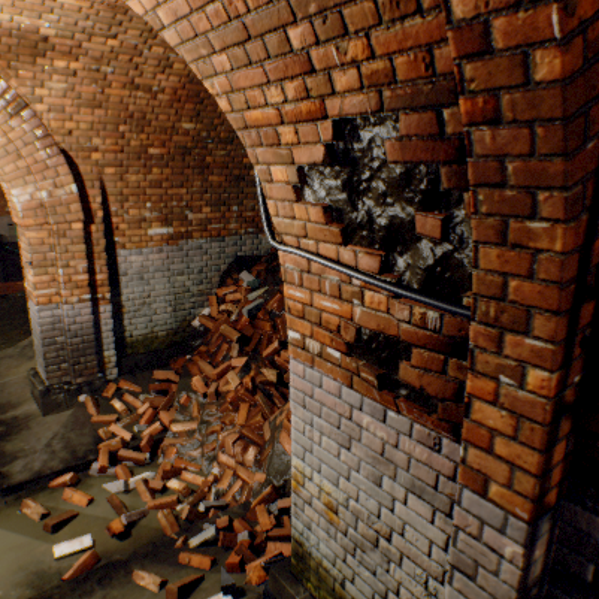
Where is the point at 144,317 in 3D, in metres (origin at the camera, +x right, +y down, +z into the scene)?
(-2.31, 0.28, 7.02)

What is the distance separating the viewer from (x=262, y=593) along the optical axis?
332 cm

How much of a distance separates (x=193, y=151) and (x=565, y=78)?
619cm

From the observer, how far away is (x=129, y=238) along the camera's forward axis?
662 cm

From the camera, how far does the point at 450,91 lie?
1.52 m

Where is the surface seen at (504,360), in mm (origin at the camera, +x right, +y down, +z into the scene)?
(629, 191, 1484)

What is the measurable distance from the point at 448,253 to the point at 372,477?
127cm

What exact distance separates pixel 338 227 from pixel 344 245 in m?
0.09

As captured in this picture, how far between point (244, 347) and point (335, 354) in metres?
4.05

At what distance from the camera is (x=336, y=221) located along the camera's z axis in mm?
2231

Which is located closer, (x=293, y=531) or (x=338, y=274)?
(x=338, y=274)

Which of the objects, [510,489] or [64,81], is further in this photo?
[64,81]

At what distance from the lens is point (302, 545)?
3086 millimetres

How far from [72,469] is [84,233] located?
9.36 ft

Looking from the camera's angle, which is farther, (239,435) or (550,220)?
(239,435)

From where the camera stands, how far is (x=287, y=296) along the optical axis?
108 inches

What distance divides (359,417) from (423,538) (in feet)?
2.04

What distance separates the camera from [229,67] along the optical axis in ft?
7.50

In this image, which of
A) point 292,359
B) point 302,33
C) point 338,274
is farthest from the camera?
point 292,359

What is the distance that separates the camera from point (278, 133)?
2.30 metres

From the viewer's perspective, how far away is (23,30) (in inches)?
177

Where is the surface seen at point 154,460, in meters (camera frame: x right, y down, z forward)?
(-1.75, 1.95, 5.65)

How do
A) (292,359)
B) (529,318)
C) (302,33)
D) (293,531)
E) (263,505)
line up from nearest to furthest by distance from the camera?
(529,318)
(302,33)
(292,359)
(293,531)
(263,505)
